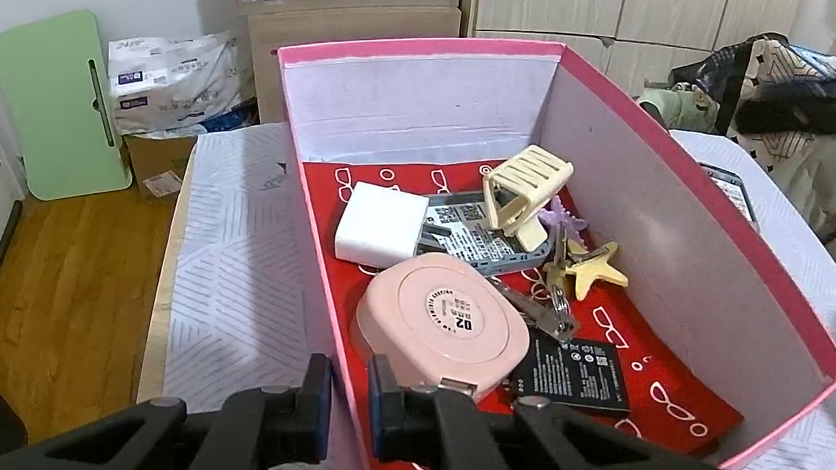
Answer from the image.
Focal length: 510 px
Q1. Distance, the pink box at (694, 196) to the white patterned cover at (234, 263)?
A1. 0.274m

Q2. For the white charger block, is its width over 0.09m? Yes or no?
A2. no

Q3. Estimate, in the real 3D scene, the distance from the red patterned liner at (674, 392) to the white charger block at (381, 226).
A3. 0.190m

